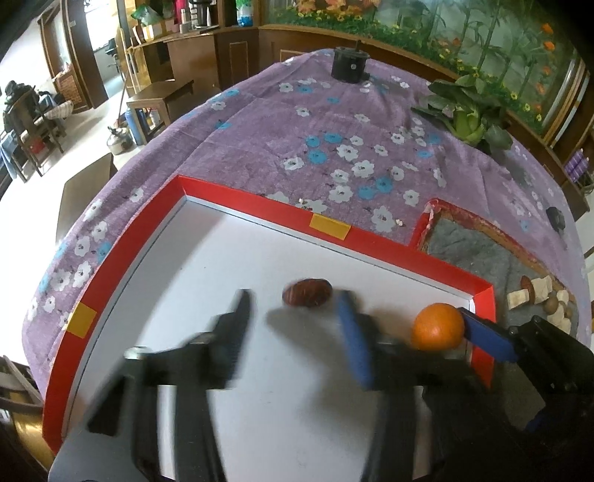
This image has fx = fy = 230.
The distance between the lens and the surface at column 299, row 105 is 27 cm.
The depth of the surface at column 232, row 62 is 99 cm.
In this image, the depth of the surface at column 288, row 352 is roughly 12 cm.
